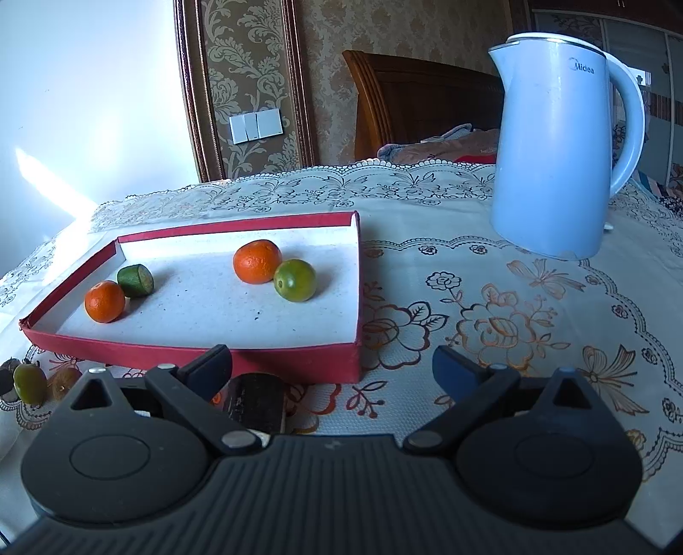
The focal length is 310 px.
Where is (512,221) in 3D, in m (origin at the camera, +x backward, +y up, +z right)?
(-0.310, 0.053, 0.200)

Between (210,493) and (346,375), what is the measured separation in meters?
0.14

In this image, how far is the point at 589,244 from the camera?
0.875 feet

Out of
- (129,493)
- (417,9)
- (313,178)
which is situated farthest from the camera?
(417,9)

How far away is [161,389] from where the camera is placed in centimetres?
7.1

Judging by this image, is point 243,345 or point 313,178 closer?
point 243,345

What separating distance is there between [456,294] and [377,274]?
74 millimetres

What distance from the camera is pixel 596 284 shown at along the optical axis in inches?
8.92

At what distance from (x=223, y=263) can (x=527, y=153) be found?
0.34m

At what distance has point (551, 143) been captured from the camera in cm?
24.3

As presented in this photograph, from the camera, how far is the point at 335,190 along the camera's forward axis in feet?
1.69

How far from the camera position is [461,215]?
385 millimetres

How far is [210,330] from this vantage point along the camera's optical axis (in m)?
0.24

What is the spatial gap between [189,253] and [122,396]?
1.060ft

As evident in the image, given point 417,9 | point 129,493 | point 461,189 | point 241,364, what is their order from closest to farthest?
point 129,493 < point 241,364 < point 461,189 < point 417,9

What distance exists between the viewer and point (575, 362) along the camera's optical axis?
0.537ft

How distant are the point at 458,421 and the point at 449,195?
0.45m

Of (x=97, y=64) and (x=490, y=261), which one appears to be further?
(x=97, y=64)

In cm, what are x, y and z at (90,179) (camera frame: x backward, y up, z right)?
(-74.8, 28.0, -74.7)

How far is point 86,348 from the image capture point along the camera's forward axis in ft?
0.63

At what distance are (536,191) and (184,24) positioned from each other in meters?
0.99

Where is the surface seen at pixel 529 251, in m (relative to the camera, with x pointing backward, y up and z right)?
(-0.296, 0.020, 0.214)

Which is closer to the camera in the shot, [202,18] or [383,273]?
[383,273]
